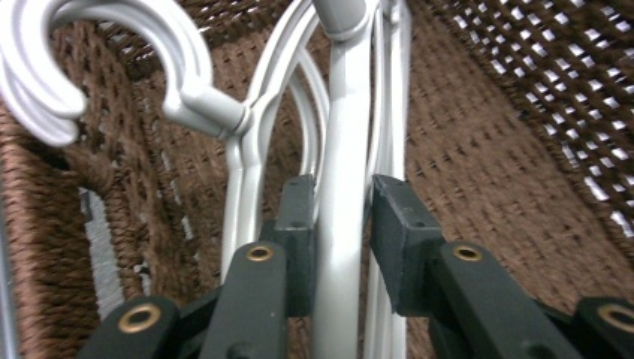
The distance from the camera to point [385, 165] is 5 inches.
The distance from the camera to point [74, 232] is 4 inches.
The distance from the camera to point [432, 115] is 9 inches.
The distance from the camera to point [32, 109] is 4 inches.
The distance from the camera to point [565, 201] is 8 inches.
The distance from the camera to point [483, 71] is 10 inches.
